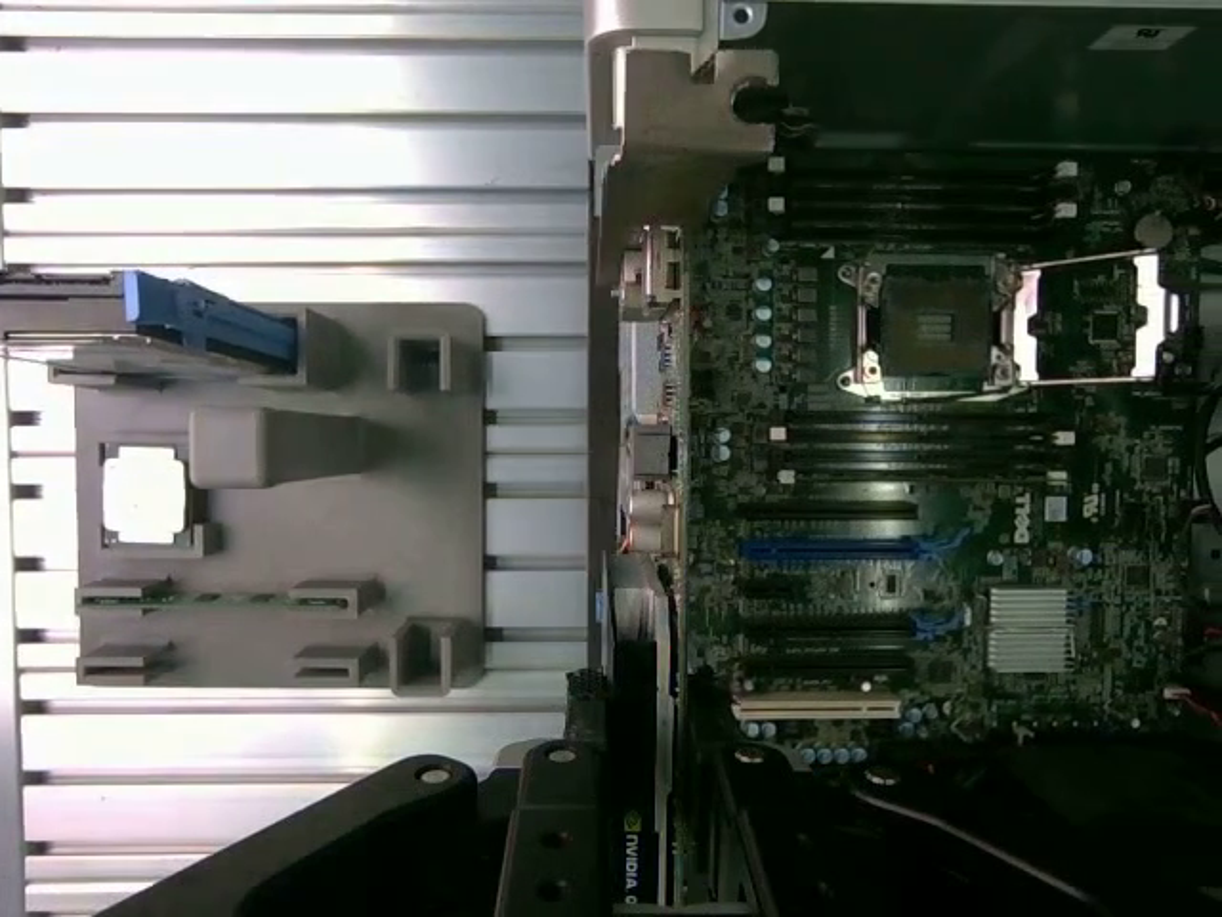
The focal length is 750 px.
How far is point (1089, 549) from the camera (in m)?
0.40
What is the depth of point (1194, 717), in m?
0.40
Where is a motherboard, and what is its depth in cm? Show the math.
Pixel: (936, 352)
Opposite edges: (933, 740), (946, 158)
Size in the image = √((946 - 933)² + (740 - 158)²) = 582 px
True size ≈ 30.6 cm
Depth = focal length × true size / size in the image = 750 × 30.6 / 582 = 39.4 cm
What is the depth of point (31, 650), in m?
0.42
